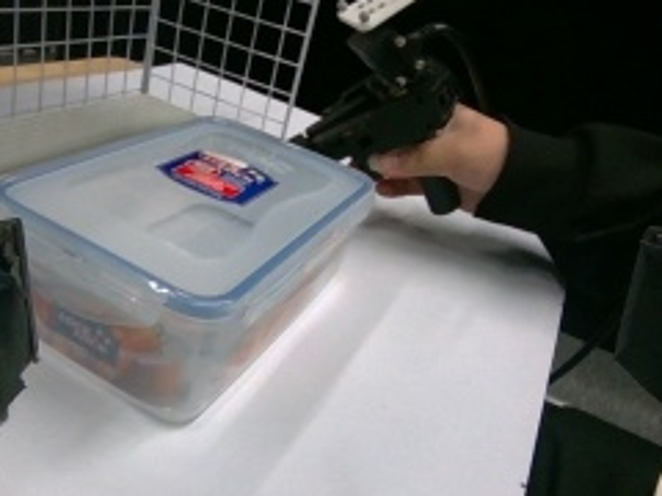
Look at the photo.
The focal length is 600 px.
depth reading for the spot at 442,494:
25.9 centimeters
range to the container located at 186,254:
23.3 centimeters
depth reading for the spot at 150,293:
20.7 centimeters
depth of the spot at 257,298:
22.8 centimeters
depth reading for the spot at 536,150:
42.4 centimeters
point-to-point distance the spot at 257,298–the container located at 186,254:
3.4 centimeters
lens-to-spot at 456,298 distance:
40.9 centimeters
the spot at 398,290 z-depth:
39.7 centimeters
